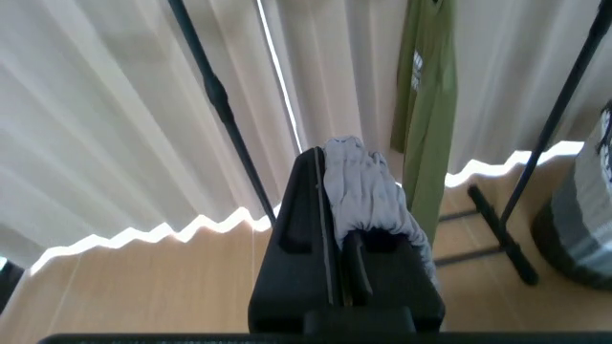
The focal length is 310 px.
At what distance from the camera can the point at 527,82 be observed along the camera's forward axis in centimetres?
86.8

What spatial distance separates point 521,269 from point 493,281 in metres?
0.101

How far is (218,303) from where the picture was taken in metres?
1.129

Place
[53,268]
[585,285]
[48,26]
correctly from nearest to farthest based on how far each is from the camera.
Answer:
[48,26], [585,285], [53,268]

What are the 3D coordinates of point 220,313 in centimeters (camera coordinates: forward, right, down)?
(109.9, -28.9, 50.7)

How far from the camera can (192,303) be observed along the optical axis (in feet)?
3.767

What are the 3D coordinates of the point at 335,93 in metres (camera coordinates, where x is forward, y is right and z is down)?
(0.886, 0.097, -0.228)

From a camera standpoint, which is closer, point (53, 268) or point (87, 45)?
point (87, 45)

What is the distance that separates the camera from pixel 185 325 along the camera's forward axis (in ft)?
3.615

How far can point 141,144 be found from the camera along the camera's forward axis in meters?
0.955

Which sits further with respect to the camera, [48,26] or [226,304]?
[226,304]

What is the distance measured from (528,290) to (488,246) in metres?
0.173

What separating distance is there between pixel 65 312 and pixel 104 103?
0.935 meters

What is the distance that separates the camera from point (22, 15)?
2.128 feet

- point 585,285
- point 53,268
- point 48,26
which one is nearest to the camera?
point 48,26

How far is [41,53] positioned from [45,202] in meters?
0.615

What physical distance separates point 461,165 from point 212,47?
95.9 cm

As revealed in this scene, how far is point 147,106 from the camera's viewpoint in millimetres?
848

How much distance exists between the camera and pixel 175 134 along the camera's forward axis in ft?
3.058

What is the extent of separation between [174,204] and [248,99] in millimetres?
601

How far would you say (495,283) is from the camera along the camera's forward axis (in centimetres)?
100.1

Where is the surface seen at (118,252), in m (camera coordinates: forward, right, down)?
(1.354, -0.808, 0.355)

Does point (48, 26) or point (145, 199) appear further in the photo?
point (145, 199)
